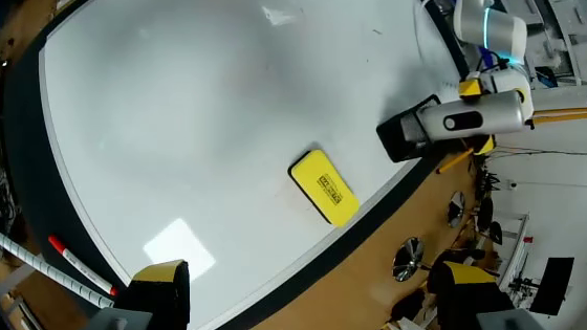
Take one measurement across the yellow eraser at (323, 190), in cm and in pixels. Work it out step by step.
Actual size ~ 5.3 cm
Edges: (310, 201), (341, 177)
Size in the image = sqrt((341 - 310)**2 + (201 - 177)**2) = 39 px
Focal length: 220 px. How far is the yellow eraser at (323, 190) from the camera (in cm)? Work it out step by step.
Distance from the camera = focal length * actual size / size in the image = 220 * 5.3 / 39 = 29.9 cm
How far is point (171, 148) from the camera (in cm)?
23.0
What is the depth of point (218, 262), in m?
0.256
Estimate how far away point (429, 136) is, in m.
0.284
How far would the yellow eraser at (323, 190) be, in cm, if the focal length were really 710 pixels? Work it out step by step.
Distance from the camera = focal length * actual size / size in the image = 710 * 5.3 / 39 = 96.5 cm
